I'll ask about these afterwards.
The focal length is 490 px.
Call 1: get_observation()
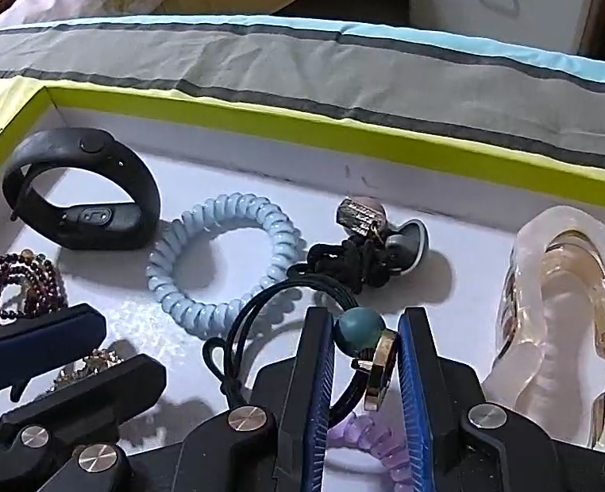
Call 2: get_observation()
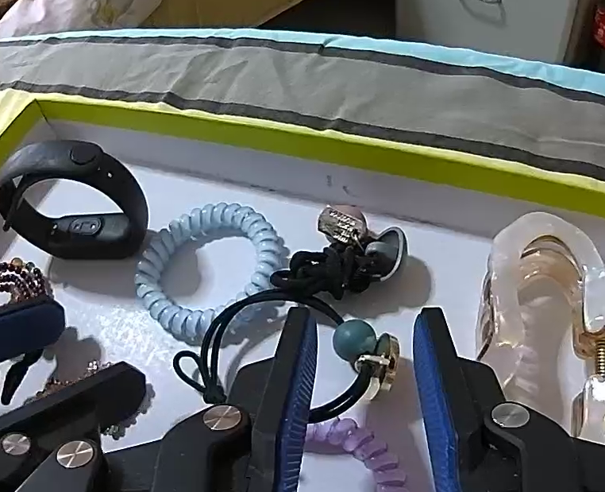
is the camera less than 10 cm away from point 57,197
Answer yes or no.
no

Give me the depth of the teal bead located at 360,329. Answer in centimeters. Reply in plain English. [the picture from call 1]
The teal bead located at 360,329 lies at roughly 11.6 cm from the camera.

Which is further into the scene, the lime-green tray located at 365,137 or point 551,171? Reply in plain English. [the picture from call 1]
Of the lime-green tray located at 365,137 and point 551,171, the camera is farther from the lime-green tray located at 365,137.

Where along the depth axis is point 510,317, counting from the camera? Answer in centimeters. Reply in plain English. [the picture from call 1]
Relative to the camera, point 510,317 sits at a depth of 11.9 cm.

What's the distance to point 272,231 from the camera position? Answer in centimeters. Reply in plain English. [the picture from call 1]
The camera is separated from point 272,231 by 17.3 cm.

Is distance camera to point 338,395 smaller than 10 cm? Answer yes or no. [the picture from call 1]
no

